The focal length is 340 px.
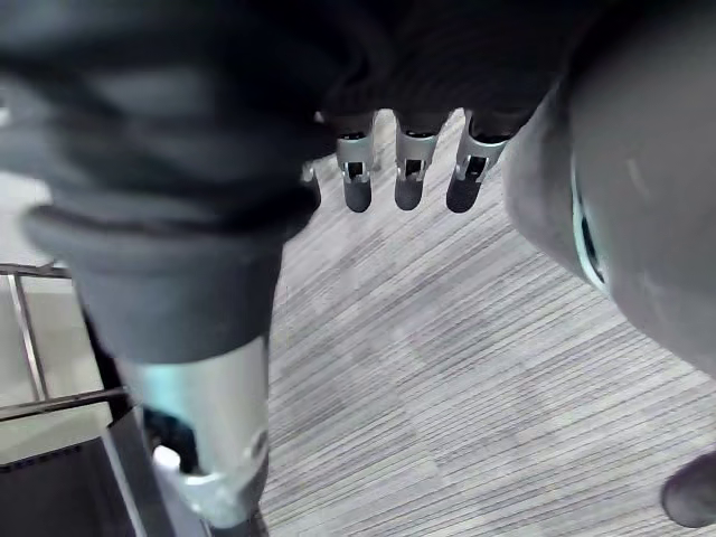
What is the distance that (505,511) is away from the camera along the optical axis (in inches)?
21.94

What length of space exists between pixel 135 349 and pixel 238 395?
22 mm

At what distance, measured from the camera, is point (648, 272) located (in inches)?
2.98

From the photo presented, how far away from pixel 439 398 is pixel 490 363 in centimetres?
11.2

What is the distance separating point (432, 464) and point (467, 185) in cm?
59.2

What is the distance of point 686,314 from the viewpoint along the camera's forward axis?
7.1 centimetres

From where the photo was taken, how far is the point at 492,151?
12.8 centimetres

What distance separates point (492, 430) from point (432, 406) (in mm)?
103

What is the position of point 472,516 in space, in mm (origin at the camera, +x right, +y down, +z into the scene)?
(210, 400, 577)

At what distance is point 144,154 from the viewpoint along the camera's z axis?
0.146 ft

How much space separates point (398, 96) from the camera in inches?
2.82

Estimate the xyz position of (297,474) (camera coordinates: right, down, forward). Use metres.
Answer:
(-0.110, 0.407, 0.713)

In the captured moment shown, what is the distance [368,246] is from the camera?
66.5 cm

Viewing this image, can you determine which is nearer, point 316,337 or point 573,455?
point 573,455

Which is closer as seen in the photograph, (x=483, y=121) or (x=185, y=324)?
(x=185, y=324)

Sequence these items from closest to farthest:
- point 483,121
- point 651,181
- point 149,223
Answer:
point 149,223 → point 651,181 → point 483,121

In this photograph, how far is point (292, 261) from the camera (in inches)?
28.91

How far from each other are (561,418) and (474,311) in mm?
207

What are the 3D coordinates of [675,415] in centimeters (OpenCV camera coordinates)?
(45.8, 18.9, 47.0)

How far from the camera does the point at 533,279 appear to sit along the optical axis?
0.548 meters

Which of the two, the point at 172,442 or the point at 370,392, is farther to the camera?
the point at 370,392

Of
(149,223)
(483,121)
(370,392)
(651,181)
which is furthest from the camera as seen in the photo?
(370,392)

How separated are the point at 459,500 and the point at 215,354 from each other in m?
0.673
